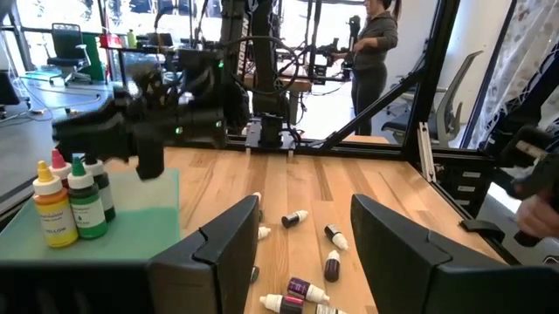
end effector to the green tray at (144,230) axial = 25.9 cm
sideways alignment to the green tray at (144,230) = 21.4 cm left
tool-frame up/down offset to the green tray at (144,230) = 18.6 cm down
